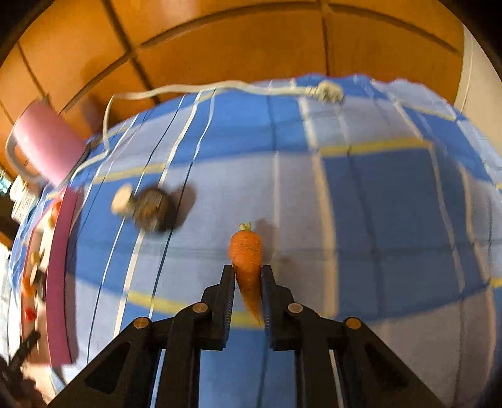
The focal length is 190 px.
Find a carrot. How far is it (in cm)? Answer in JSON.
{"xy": [244, 247], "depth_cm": 11.9}
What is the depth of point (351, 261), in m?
0.120
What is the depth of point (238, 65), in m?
0.286
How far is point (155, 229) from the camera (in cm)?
15.0
